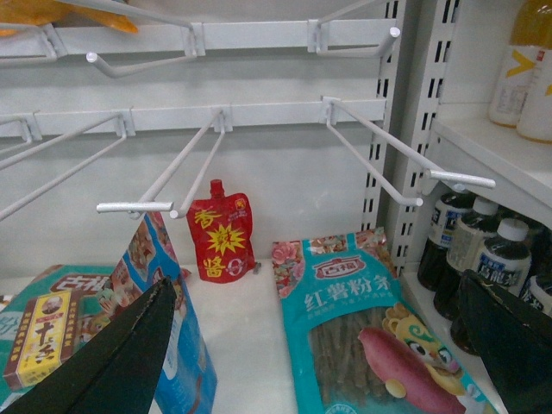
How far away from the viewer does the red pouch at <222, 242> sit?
54.0 centimetres.
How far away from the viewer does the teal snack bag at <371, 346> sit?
39.9 centimetres.
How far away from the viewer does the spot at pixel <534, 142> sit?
42.0 centimetres.
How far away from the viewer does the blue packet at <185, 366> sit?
33.7 centimetres.
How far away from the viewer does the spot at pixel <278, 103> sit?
46.2 centimetres.
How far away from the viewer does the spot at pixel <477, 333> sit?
9.2 centimetres.
